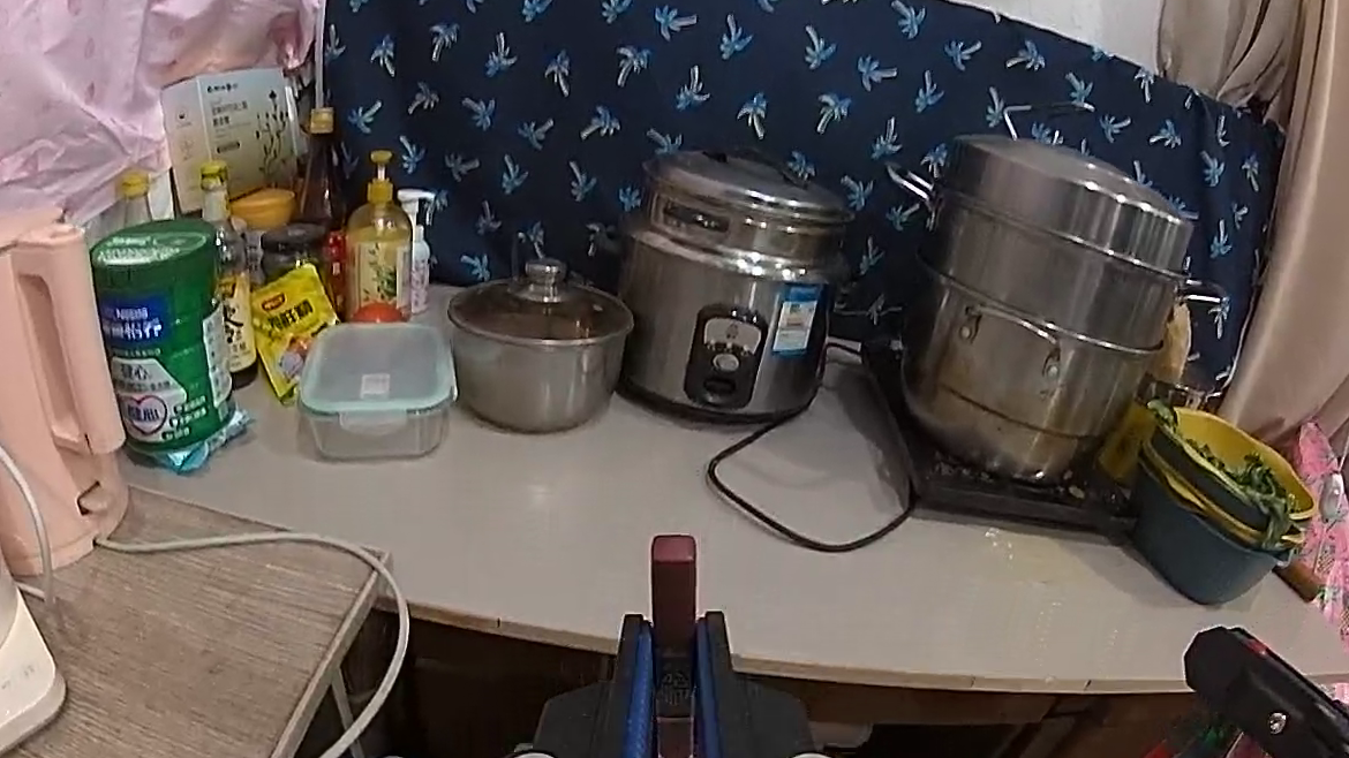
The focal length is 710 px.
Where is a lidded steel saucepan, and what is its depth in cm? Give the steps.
Location: (540, 359)
Opposite edges: (455, 361), (630, 332)
Size in pixels = √((630 − 455)² + (361 − 332)²) = 177 px
Physical size ≈ 17.5 cm
Distance = focal length × physical size / size in pixels = 710 × 17.5 / 177 = 70.2 cm
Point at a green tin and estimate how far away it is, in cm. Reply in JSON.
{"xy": [161, 342], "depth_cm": 47.4}
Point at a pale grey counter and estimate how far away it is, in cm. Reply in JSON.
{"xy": [580, 527], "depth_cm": 58.0}
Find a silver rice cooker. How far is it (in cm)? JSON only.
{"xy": [732, 325], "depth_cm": 68.5}
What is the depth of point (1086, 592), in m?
0.60
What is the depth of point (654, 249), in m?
0.69
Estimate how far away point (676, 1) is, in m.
0.77
